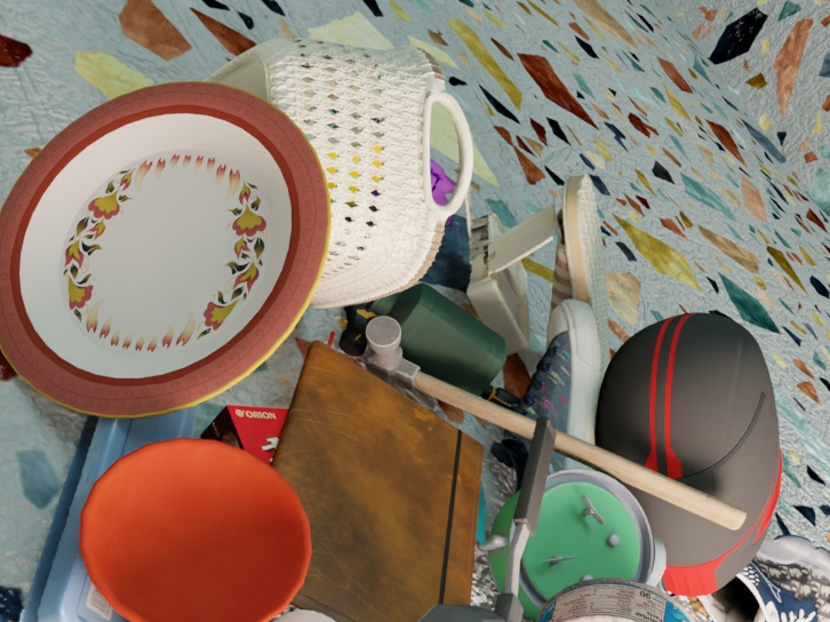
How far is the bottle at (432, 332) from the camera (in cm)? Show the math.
Edges: (374, 303), (490, 384)
True span parallel to the image plane ~ 12.1 cm
Apparent span = sqrt((490 - 374)**2 + (384 - 303)**2) = 141 px
Focal length ~ 1050 px
Distance = focal length * true span / apparent span = 1050 * 12.1 / 141 = 90.1 cm
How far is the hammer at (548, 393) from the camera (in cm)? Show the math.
Edges: (362, 355), (602, 378)
True span parallel to the image plane ~ 22.7 cm
Apparent span = sqrt((602 - 362)**2 + (378 - 355)**2) = 241 px
Distance = focal length * true span / apparent span = 1050 * 22.7 / 241 = 98.9 cm
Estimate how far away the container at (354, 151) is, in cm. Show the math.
Edges: (282, 39), (396, 294)
True span parallel to the image plane ~ 20.9 cm
Apparent span = sqrt((396 - 282)**2 + (294 - 39)**2) = 279 px
Distance = focal length * true span / apparent span = 1050 * 20.9 / 279 = 78.7 cm
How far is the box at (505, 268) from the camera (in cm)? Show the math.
Edges: (535, 213), (519, 353)
True span parallel to the image plane ~ 14.3 cm
Apparent span = sqrt((535 - 519)**2 + (353 - 213)**2) = 141 px
Distance = focal length * true span / apparent span = 1050 * 14.3 / 141 = 106.5 cm
